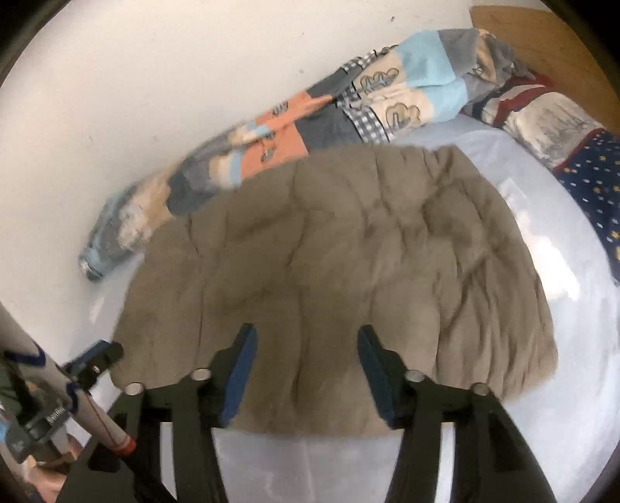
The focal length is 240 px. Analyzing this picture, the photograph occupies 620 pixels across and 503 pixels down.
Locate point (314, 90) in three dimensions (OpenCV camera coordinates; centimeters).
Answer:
(2.3, -49.0, 53.2)

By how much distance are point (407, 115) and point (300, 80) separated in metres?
0.576

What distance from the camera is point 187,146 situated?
90.8 cm

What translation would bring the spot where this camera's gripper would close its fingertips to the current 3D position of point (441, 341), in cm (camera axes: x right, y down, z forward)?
(10.3, 2.2, 2.7)

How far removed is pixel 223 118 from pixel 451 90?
2.857 ft

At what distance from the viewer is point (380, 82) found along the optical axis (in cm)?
42.9

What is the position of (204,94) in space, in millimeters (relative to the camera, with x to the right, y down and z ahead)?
(-428, -721, 740)

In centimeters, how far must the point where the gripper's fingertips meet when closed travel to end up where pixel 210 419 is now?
7.9

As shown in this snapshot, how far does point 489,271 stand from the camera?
0.167 metres

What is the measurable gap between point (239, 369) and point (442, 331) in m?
0.155

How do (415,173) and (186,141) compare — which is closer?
(415,173)

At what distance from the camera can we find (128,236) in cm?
64.9

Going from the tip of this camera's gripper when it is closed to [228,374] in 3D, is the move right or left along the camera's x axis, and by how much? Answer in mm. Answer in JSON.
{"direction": "left", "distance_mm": 28}

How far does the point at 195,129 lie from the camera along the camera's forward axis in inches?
33.61

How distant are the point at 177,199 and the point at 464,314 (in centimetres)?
70.4

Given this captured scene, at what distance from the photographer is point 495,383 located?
0.122 m

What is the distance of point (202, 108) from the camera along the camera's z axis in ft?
2.585

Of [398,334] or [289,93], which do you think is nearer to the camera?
[398,334]

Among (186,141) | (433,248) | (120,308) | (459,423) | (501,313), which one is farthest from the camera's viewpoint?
(186,141)

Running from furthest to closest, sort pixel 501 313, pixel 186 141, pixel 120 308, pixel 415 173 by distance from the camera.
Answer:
pixel 186 141 > pixel 120 308 > pixel 415 173 > pixel 501 313

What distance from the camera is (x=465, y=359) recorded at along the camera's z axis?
140 millimetres

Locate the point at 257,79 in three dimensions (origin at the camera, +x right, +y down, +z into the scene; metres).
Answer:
(-0.193, -0.745, 0.718)

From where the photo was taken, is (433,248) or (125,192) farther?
(125,192)

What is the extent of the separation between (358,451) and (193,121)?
3.861 feet

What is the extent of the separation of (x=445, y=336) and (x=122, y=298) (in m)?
0.755

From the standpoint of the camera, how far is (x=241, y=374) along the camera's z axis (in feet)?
0.273

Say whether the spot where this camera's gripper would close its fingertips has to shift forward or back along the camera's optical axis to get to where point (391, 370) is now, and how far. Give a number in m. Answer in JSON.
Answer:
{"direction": "back", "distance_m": 0.055}
